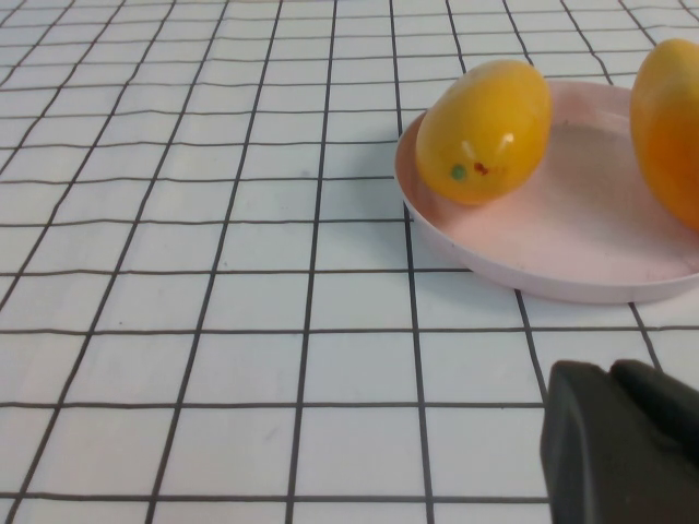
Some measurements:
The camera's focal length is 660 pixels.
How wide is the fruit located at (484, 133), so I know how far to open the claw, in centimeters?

Approximately 5.7 centimeters

